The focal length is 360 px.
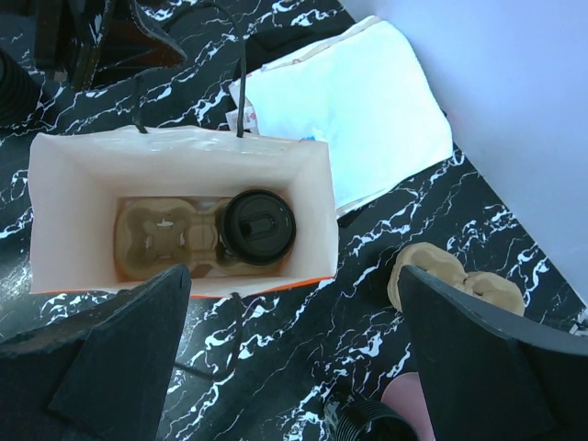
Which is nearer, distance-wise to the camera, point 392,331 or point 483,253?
point 392,331

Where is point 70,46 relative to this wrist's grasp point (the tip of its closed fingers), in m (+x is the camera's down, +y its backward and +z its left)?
(-0.119, -0.051, 0.126)

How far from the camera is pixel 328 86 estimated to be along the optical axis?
544 millimetres

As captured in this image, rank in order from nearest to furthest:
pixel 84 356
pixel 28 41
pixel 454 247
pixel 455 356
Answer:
pixel 84 356 < pixel 455 356 < pixel 28 41 < pixel 454 247

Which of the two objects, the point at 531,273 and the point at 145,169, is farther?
the point at 531,273

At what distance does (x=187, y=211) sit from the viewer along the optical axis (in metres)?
0.480

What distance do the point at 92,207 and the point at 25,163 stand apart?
207 millimetres

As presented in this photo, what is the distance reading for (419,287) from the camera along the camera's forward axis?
12.5 cm

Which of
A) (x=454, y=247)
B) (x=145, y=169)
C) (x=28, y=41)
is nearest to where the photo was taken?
(x=145, y=169)

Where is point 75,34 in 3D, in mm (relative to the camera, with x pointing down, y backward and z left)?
(-102, -190, 119)

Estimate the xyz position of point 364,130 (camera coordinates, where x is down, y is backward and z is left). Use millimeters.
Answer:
(-142, -542, -100)

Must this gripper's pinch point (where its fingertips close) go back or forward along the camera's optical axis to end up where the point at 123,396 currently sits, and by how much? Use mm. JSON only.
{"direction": "back", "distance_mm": 57}

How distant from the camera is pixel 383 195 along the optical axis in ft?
1.942

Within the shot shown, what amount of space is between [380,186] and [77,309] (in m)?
0.452

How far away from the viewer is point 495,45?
0.465 meters

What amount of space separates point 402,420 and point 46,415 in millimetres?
425

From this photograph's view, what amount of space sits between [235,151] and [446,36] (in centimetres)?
38.6

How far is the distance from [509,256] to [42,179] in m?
0.684

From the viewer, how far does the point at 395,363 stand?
0.563m

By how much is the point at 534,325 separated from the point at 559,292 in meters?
0.719

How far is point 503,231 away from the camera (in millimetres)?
640

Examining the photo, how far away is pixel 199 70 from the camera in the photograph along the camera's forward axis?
545 mm

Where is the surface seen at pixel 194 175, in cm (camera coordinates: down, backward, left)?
(-5.3, -38.5, 11.1)

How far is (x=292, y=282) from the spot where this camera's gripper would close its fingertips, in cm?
13.3

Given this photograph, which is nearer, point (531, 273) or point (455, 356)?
point (455, 356)

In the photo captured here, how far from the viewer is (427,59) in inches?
22.10

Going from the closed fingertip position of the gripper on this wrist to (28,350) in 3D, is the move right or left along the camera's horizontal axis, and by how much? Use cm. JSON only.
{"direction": "left", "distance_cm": 4.7}
